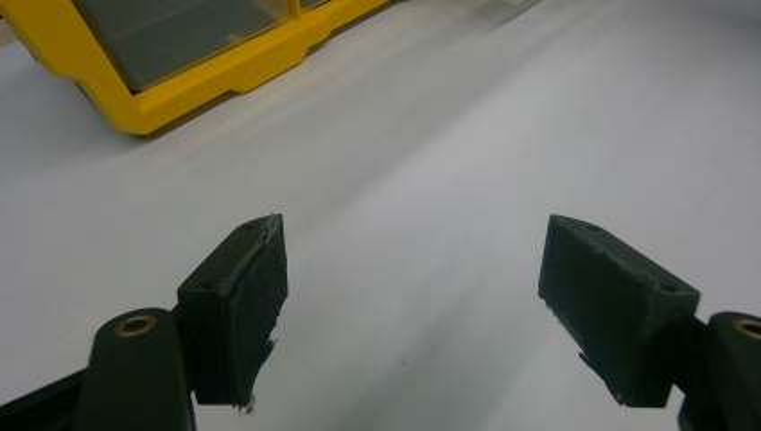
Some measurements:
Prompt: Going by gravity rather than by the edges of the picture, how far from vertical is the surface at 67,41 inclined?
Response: 5 degrees

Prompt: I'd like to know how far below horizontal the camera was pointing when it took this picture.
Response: 57 degrees

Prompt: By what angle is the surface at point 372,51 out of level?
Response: 0 degrees

